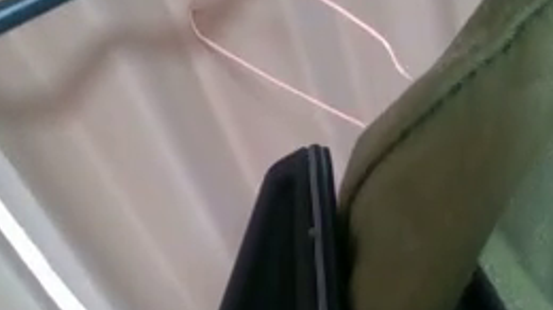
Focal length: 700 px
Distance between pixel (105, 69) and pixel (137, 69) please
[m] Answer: 0.035 meters
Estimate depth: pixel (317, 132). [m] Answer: 0.936 meters
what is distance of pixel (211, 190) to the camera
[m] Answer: 0.901 meters
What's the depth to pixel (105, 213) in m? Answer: 0.832 meters
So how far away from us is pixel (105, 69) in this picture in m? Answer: 0.753 meters
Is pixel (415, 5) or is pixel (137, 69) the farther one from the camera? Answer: pixel (415, 5)
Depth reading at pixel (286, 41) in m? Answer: 0.845 meters
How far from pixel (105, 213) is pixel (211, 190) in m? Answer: 0.141 meters
